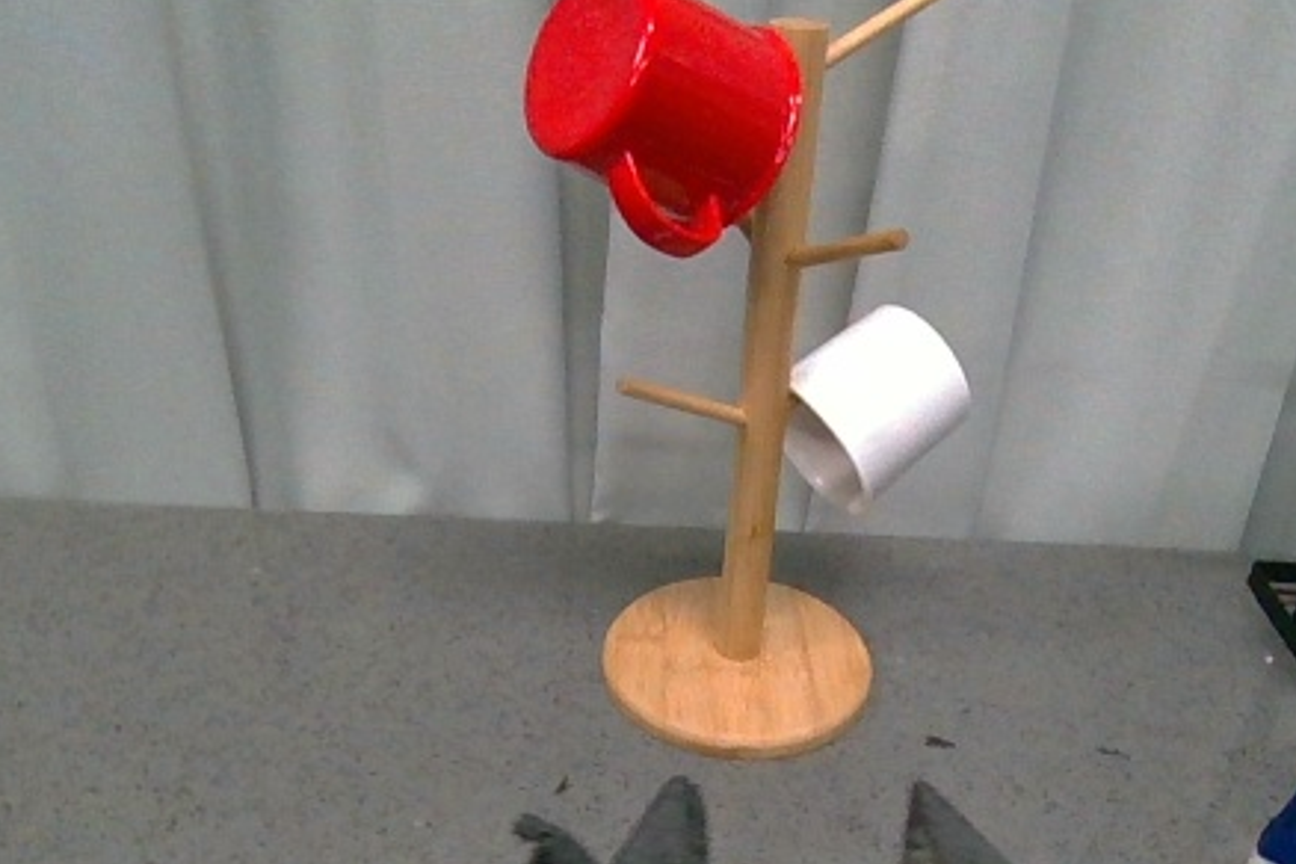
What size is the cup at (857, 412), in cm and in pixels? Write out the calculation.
True size ≈ 9.0 cm
Edge pixels: (798, 466), (940, 337)
Size in pixels = √((940 - 798)² + (466 - 337)²) = 192 px
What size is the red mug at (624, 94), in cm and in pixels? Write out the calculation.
True size ≈ 9.3 cm
Edge pixels: (533, 51), (778, 169)
Size in pixels = √((778 - 533)² + (169 - 51)²) = 272 px
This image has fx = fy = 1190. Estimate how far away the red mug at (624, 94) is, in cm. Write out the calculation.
Depth = focal length × true size / size in pixels = 1190 × 9.3 / 272 = 40.7 cm
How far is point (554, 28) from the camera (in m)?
0.400
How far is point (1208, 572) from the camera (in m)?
0.695
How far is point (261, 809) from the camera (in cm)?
48.9
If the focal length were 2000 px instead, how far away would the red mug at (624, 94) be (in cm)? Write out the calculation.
Depth = focal length × true size / size in pixels = 2000 × 9.3 / 272 = 68.4 cm
